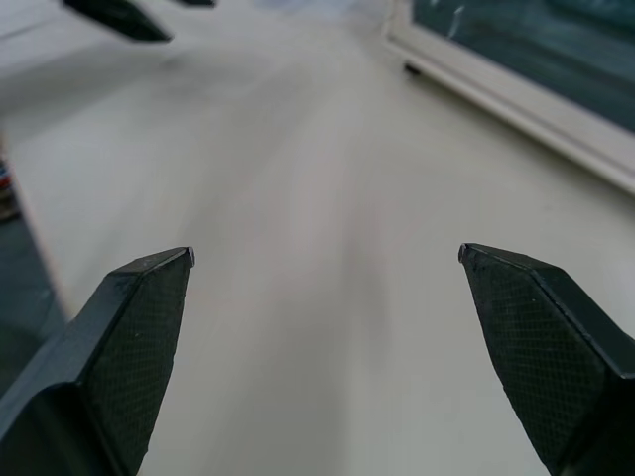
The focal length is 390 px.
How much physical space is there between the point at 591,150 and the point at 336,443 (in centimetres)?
22.9

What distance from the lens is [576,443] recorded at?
61 millimetres

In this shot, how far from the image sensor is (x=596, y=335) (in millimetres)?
60

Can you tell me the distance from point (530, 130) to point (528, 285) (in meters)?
0.232

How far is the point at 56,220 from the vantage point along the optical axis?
0.226m

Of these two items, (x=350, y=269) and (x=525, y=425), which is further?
(x=350, y=269)

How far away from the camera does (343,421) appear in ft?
0.497

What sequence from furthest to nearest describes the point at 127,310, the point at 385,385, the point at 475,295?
the point at 385,385 > the point at 475,295 > the point at 127,310

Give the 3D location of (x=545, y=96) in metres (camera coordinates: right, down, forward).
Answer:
(0.150, -0.091, 0.249)

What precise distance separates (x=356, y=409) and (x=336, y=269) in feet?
0.237

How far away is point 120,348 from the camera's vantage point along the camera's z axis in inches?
2.45

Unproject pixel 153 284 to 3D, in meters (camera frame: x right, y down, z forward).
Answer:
(-0.031, 0.009, 0.076)

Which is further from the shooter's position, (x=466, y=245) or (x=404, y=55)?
(x=404, y=55)

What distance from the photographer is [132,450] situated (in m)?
0.066

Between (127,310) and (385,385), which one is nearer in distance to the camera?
(127,310)

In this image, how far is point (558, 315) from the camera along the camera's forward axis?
0.065 metres

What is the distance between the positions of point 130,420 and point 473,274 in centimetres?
8.1

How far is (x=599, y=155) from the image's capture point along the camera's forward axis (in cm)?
23.6

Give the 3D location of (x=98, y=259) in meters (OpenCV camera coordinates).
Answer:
(-0.113, 0.012, 0.207)

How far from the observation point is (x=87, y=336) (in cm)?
6.0

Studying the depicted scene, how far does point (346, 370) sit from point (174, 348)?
94mm

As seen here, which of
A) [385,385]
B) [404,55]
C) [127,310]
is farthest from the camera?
[404,55]

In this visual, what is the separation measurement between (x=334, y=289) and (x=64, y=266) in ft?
0.462
